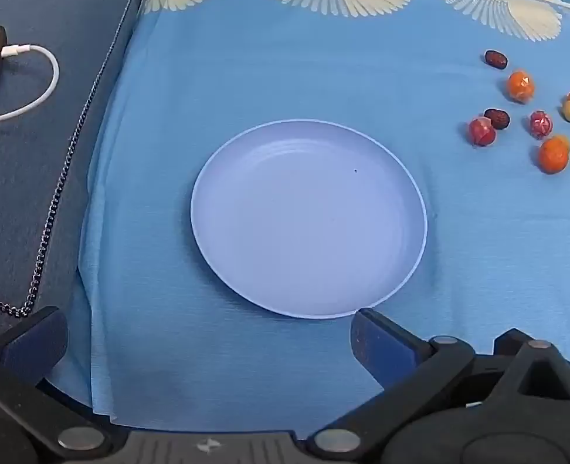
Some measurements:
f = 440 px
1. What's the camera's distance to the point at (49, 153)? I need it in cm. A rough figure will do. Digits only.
32
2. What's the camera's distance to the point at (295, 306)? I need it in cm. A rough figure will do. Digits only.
34
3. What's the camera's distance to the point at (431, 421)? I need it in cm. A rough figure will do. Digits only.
7
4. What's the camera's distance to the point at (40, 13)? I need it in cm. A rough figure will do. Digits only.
33
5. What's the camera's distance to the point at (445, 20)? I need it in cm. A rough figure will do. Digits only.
57
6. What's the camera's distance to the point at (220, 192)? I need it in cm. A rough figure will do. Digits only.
38
